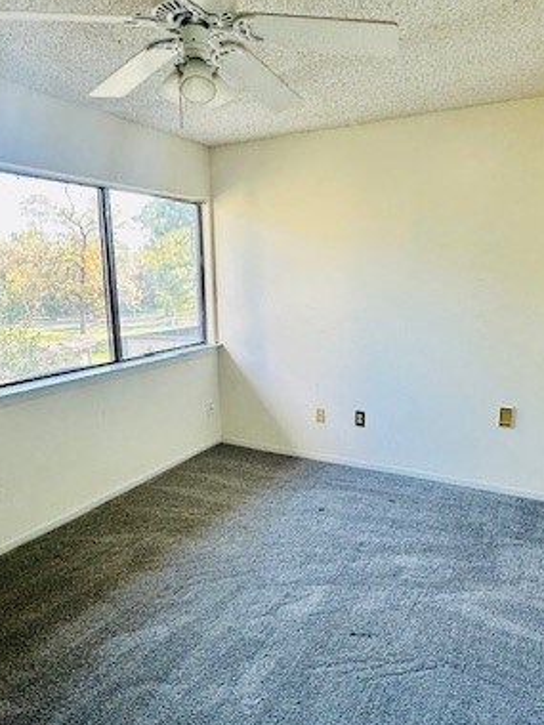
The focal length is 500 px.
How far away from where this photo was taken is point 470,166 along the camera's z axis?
2910 millimetres

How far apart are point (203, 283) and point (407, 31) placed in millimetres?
2445

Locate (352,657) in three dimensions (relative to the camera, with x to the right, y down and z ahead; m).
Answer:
(0.30, 1.10, 1.87)

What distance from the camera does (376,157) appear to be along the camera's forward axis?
319 centimetres

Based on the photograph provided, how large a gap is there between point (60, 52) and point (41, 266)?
108 centimetres

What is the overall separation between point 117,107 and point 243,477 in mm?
2450

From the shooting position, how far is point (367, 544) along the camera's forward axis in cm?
261

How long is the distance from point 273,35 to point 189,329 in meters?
2.76

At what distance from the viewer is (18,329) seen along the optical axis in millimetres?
2747

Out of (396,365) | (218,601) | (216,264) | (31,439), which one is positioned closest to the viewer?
(218,601)

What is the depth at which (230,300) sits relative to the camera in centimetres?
401

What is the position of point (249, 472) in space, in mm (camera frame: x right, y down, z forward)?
(-152, 778, 3604)

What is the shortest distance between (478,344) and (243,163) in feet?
7.04

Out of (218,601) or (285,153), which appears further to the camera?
(285,153)

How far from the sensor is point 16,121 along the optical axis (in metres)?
2.59

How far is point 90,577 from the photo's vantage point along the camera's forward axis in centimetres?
246

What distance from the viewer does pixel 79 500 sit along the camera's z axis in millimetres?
3096

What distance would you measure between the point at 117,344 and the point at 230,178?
1.53 metres

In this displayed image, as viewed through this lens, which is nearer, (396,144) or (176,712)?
(176,712)

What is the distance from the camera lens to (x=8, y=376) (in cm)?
273

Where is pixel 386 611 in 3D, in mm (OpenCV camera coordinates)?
(489, 1049, 2104)

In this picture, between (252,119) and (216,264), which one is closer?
(252,119)

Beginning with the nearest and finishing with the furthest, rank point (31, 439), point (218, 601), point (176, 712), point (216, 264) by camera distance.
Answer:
point (176, 712) → point (218, 601) → point (31, 439) → point (216, 264)
